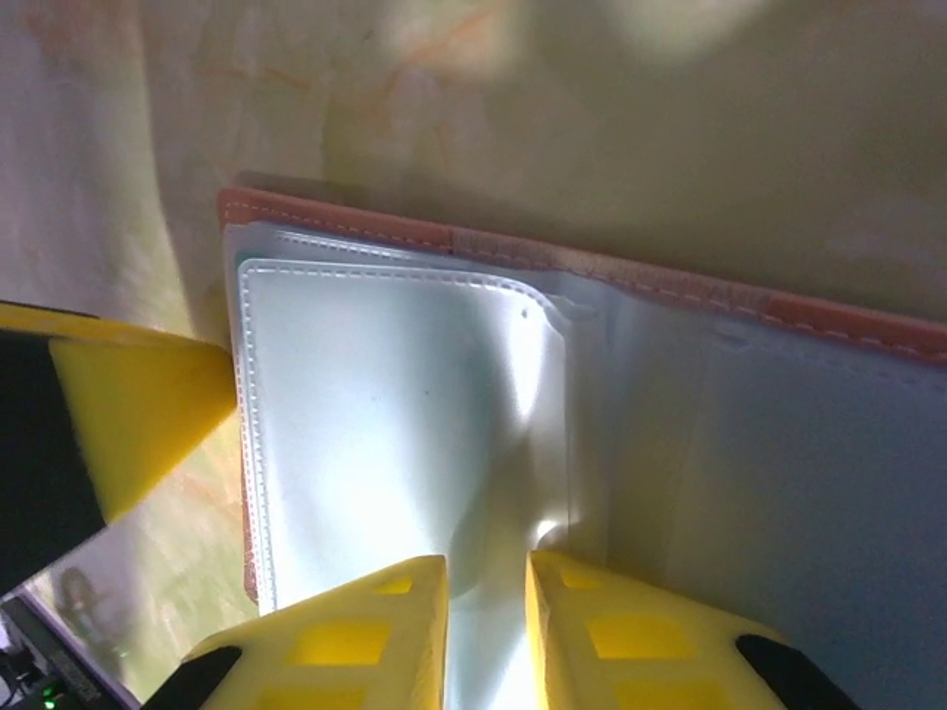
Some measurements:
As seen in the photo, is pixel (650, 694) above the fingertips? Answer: No.
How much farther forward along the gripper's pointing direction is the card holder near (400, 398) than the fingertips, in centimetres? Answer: 1.6 centimeters.
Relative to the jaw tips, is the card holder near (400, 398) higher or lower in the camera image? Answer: The card holder near (400, 398) is higher in the camera image.
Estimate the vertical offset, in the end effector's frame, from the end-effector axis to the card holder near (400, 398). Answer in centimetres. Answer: Offset is 2.5 centimeters up.
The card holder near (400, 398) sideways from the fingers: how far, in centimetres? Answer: 1.5 centimeters left, roughly.
